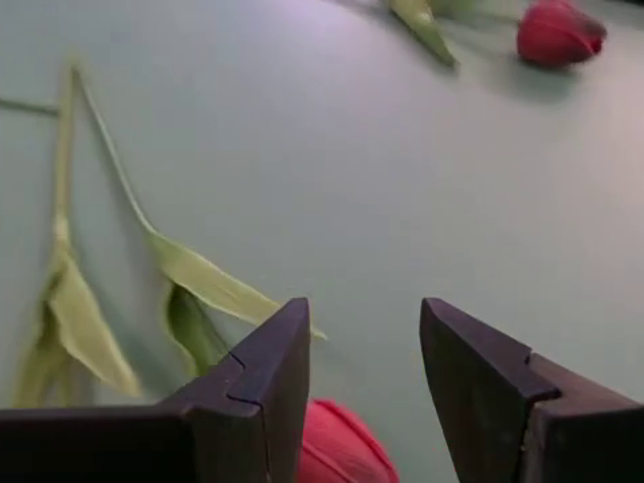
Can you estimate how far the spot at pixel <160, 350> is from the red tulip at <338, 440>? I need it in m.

roughly 0.086 meters

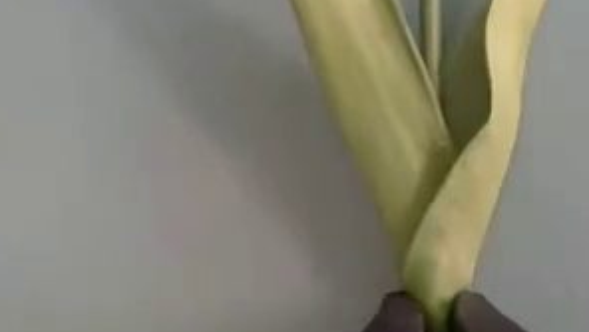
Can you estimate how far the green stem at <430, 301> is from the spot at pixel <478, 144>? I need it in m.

roughly 0.026 meters

